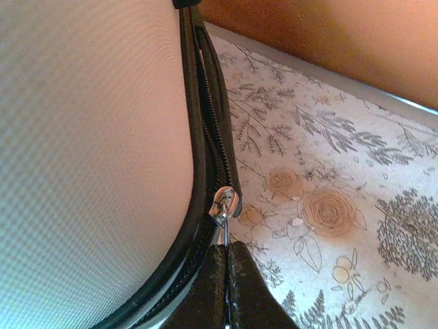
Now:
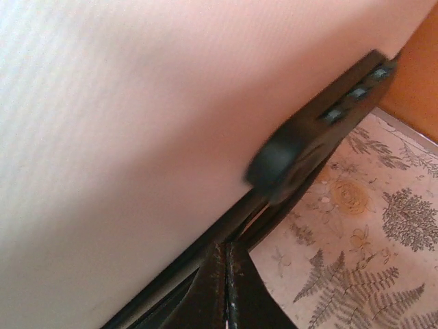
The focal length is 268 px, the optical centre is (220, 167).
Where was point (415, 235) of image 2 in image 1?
[426, 255]
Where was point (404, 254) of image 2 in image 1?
[412, 286]
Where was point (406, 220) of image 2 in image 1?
[411, 235]
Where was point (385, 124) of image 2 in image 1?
[376, 108]
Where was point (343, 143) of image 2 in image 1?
[319, 143]
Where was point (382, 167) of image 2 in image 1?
[375, 166]
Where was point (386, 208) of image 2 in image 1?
[381, 221]
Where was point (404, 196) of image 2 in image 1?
[407, 201]
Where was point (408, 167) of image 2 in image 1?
[411, 160]
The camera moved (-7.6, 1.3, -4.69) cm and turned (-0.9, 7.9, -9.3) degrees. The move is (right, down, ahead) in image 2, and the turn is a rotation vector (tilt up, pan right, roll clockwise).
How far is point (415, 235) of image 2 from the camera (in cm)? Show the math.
Match in image 1: (426, 255)
Lens distortion: small
With the camera's turn undone = (426, 255) rotated by (0.9, -7.9, 9.3) degrees = (357, 270)
Parallax in x = 357 - 415 = -58 px
Pixels from centre = 357 - 220 = 137 px
Depth = (focal length × move right - pixels from centre × move ahead) / parallax = (268 × (-7.6) - 137 × (-4.69)) / (-58) = (-2036.8 - (-642.53)) / (-58) = -1394.27 / (-58) = 24.0 cm
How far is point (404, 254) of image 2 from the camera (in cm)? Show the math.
Match in image 1: (412, 286)
Lens distortion: small
With the camera's turn undone = (412, 286) rotated by (0.9, -7.9, 9.3) degrees = (341, 296)
Parallax in x = 341 - 404 = -63 px
Pixels from centre = 341 - 220 = 121 px
Depth = (focal length × move right - pixels from centre × move ahead) / parallax = (268 × (-7.6) - 121 × (-4.69)) / (-63) = (-2036.8 - (-567.49)) / (-63) = -1469.31 / (-63) = 23.3 cm
